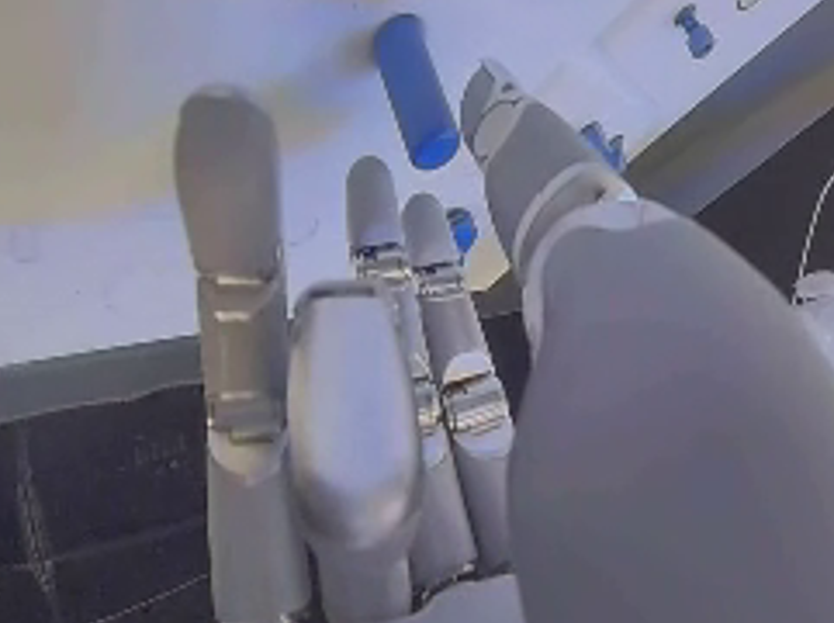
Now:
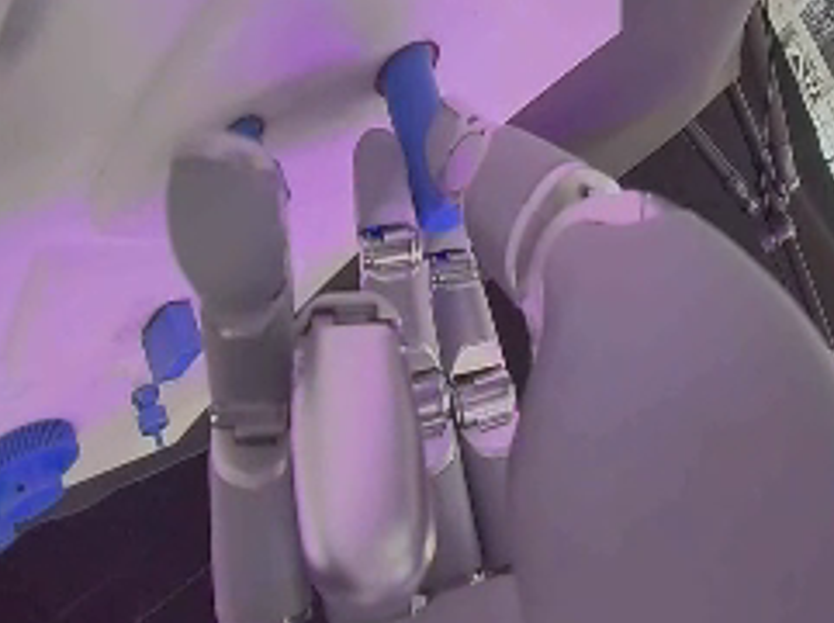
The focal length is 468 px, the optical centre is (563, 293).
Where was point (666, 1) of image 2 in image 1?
out of view
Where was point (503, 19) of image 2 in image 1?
out of view
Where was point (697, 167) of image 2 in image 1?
out of view
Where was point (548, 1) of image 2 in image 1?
out of view
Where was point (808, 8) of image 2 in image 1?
out of view
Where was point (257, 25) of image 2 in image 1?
out of view
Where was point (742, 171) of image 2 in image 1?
out of view
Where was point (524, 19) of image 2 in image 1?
out of view
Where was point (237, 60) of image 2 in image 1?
out of view
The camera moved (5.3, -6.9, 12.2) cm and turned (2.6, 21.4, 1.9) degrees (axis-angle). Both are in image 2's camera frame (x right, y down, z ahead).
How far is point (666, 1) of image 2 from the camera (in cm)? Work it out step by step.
Same point in image 1: out of view, so can't triangulate
Depth by eye ≈ 22.6 cm
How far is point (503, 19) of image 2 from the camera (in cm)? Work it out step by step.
Same point in image 1: out of view, so can't triangulate
Depth by eye ≈ 14.9 cm
